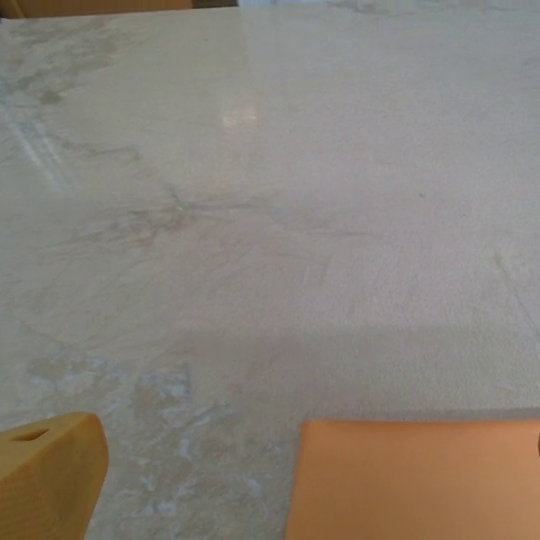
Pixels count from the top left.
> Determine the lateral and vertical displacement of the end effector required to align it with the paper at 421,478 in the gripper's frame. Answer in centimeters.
right by 3.7, down by 6.3
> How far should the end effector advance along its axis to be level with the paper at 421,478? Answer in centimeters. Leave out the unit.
3.7
